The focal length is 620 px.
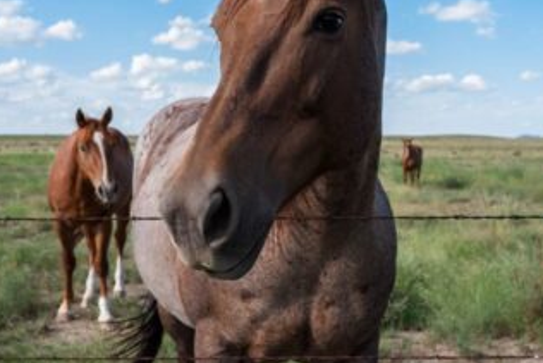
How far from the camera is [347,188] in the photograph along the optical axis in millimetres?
1955

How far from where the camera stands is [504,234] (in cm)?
958

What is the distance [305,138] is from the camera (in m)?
1.67

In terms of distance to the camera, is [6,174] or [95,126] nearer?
[95,126]

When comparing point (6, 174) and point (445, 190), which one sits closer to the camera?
point (445, 190)

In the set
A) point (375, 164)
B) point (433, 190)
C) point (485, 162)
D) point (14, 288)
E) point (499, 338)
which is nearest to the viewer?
point (375, 164)

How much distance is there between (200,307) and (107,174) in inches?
186

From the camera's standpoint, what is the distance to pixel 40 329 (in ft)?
20.9

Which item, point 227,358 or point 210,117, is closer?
point 210,117

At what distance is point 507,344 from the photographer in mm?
5698

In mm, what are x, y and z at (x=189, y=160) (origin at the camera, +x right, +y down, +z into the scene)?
(-199, -52, 1525)

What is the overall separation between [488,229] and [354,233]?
8489 millimetres

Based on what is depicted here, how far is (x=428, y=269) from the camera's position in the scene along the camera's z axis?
7380 millimetres

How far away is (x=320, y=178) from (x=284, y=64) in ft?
1.55

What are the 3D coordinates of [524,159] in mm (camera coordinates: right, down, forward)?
(17861, -1603, 43355)

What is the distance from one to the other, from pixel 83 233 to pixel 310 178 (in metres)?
6.44

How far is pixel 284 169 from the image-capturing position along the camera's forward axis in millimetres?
1637

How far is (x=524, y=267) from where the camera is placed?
21.5 ft

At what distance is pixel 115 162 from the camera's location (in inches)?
276

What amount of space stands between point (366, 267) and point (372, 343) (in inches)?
13.7

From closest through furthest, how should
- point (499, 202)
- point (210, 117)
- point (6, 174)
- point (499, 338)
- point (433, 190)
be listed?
point (210, 117)
point (499, 338)
point (499, 202)
point (433, 190)
point (6, 174)

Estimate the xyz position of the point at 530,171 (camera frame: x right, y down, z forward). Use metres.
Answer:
(10.80, -0.45, 25.72)

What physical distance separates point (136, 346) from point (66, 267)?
3278mm
